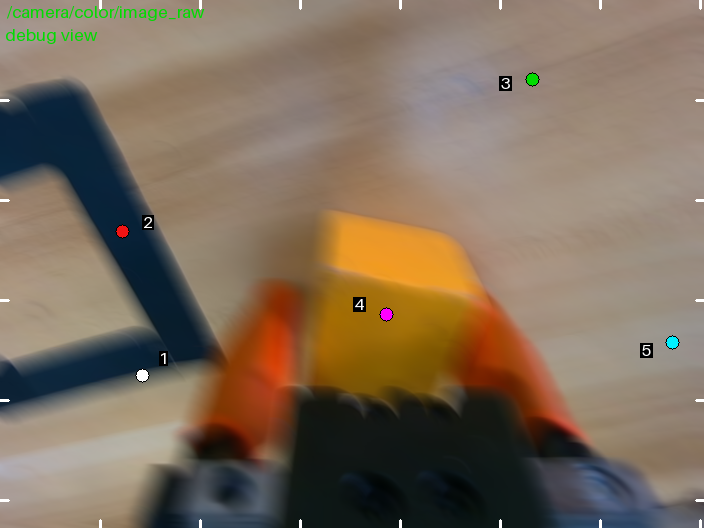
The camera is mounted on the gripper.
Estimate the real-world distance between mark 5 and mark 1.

It comes to 0.206 m.

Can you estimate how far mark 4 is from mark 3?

I get 0.078 m.

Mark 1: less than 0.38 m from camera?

yes

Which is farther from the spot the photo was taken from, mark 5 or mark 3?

It would be mark 5.

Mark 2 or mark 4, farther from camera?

Mark 2 is more distant.

